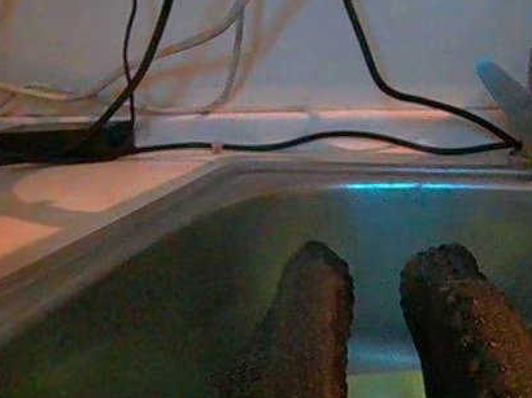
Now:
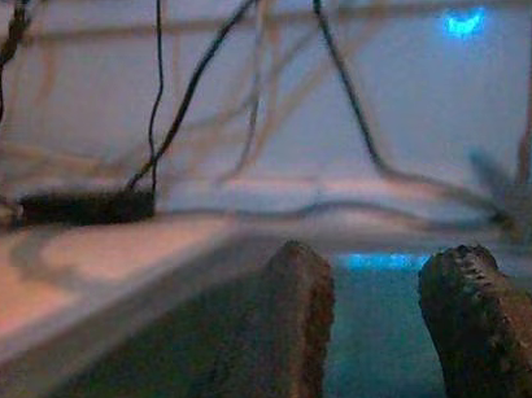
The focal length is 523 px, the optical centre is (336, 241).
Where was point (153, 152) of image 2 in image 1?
[129, 79]
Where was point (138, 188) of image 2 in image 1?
[115, 122]
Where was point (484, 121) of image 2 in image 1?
[491, 34]
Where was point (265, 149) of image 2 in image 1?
[252, 75]
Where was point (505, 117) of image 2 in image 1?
[514, 29]
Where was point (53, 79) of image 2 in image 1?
[12, 1]
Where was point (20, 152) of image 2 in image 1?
out of view
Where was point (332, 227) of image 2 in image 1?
[328, 156]
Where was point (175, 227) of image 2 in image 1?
[158, 161]
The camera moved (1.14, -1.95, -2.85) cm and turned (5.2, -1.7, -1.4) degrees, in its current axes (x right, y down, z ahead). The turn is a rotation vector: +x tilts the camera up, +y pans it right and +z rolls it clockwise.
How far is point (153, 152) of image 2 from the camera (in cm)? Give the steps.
In image 1: (129, 79)
Lens distortion: small
Without the rotation = (129, 79) rotated by (-5.2, 1.7, 1.4) degrees = (155, 127)
Shift in y = 127 − 152 = -25 px
Pixels from centre = 127 − 241 = -114 px
Depth = (focal length × move down − pixels from centre × move ahead) ÷ shift = (523 × (-1.95) − (-114) × (-2.85)) ÷ (-25) = (-1019.85 − 324.9) ÷ (-25) = -1344.75 ÷ (-25) = 53.8 cm
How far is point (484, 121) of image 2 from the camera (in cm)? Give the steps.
In image 1: (491, 34)
Lens distortion: small
Without the rotation = (491, 34) rotated by (-5.2, 1.7, 1.4) degrees = (507, 89)
Shift in y = 89 − 121 = -32 px
Pixels from centre = 89 − 241 = -152 px
Depth = (focal length × move down − pixels from centre × move ahead) ÷ shift = (523 × (-1.95) − (-152) × (-2.85)) ÷ (-32) = (-1019.85 − 433.2) ÷ (-32) = -1453.05 ÷ (-32) = 45.4 cm
